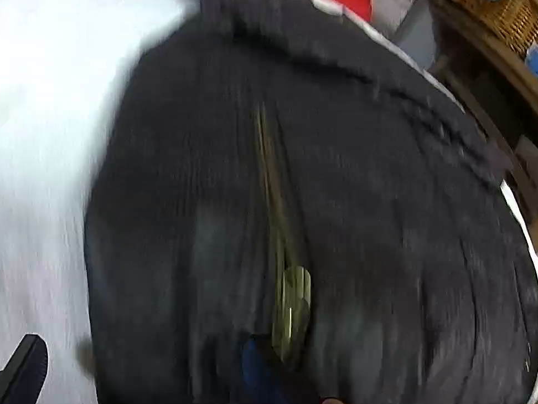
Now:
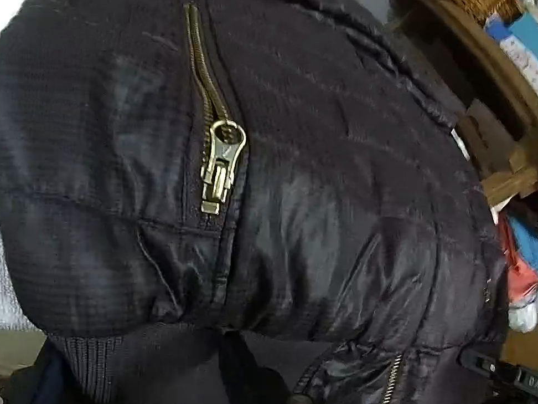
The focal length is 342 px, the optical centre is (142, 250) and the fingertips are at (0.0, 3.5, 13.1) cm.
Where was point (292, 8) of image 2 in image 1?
[351, 91]
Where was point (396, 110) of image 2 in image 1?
[447, 193]
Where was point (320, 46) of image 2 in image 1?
[377, 135]
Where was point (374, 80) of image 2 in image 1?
[428, 162]
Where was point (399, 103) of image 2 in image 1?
[450, 182]
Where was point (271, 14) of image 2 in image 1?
[332, 105]
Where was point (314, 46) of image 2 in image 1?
[372, 138]
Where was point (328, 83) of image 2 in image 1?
[386, 183]
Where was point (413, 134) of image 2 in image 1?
[463, 217]
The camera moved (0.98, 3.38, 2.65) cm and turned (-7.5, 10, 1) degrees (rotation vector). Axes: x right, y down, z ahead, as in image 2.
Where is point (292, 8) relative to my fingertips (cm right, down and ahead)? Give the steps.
Same point in image 1: (351, 91)
Lens distortion: too large to triangulate
Depth by eye: about 20.4 cm
Right of the camera: about 12.1 cm
Down from the camera: about -19.5 cm
Offset = (right, down, depth) - fingertips = (12.1, -19.5, 20.4) - (0.0, 3.5, 13.1) = (12.1, -23.0, 7.3) cm
If I closed now, would that point be between the fingertips? no
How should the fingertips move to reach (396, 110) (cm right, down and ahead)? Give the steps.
Same point in image 1: (447, 193)
Lens distortion: too large to triangulate
Depth by eye: about 18.2 cm
Right of the camera: about 18.6 cm
Down from the camera: about -10.2 cm
Offset = (right, down, depth) - fingertips = (18.6, -10.2, 18.2) - (0.0, 3.5, 13.1) = (18.6, -13.7, 5.1) cm
If I closed now, would that point be between the fingertips? no
